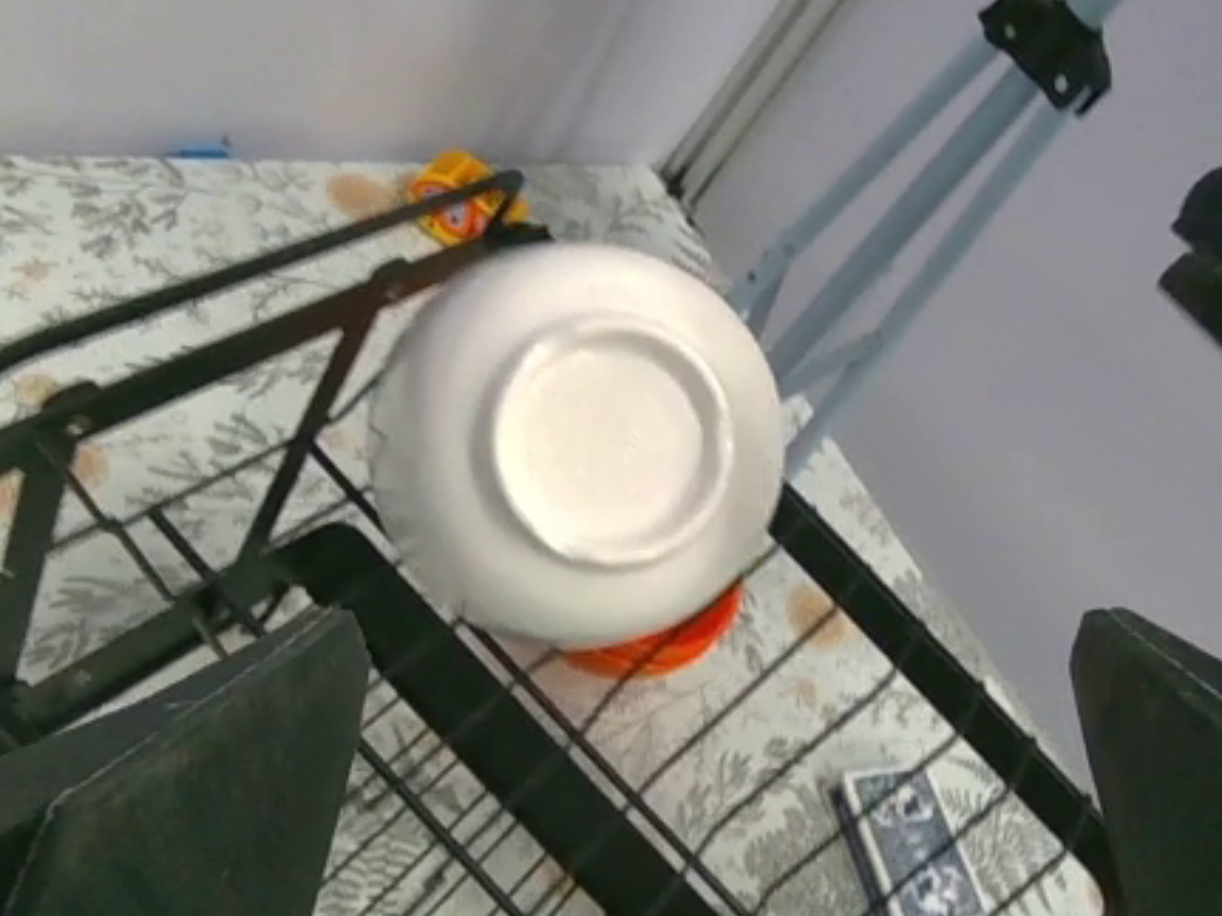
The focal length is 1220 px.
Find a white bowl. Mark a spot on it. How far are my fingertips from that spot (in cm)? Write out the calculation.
Where the fingertips would meet: pixel (724, 621), depth ≈ 14.9 cm
White bowl: pixel (574, 412), depth ≈ 28.6 cm
Forward = object depth − fingertip depth = 28.6 − 14.9 = 13.7 cm
Right of the fingertips ≈ -3.7 cm
Down from the fingertips ≈ -3.1 cm
Total distance = √(forward² + right² + down²) = √(13.7² + (-3.7)² + (-3.1)²) = 14.5 cm
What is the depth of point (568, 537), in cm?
28.3
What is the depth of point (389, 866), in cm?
48.1
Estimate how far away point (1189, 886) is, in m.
0.111
